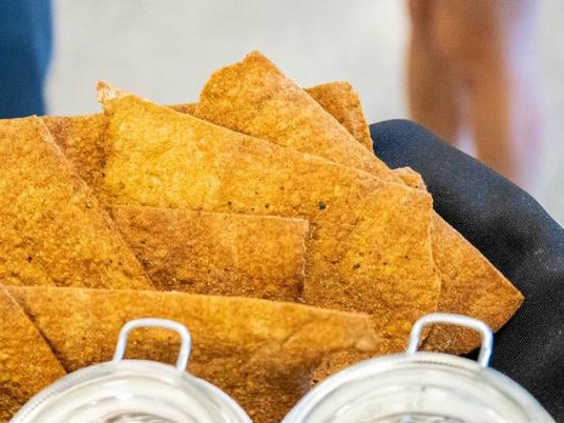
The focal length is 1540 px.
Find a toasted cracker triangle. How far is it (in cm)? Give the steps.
Position in the image: (295, 186)
Edges: (106, 114), (437, 281)
Span in pixels = √((437 - 106)² + (281 - 114)²) = 371 px
Physical span ≈ 12.3 cm
Depth = focal length × physical span / span in pixels = 1540 × 12.3 / 371 = 51.1 cm
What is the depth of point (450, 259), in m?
0.498
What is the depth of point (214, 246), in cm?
50.6
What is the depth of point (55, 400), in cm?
45.5
